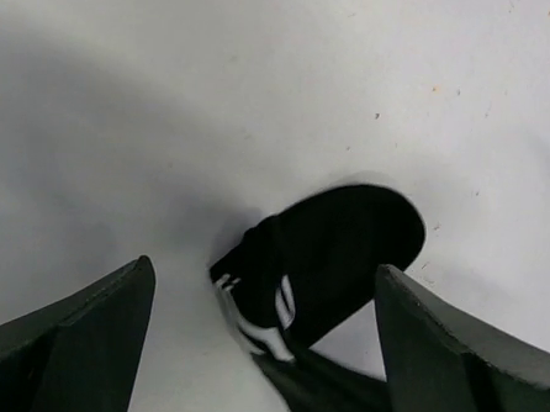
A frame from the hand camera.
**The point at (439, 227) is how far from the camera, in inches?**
I'd say 12.4 in.

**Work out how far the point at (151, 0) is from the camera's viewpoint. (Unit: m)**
0.165 m from the camera.

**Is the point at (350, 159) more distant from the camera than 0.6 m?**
Nope

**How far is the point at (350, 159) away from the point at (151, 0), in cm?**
Around 12.3 cm.

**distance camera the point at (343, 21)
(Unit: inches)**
I'd estimate 8.4 in.

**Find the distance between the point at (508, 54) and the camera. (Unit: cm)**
It's roughly 28.9 cm from the lens.

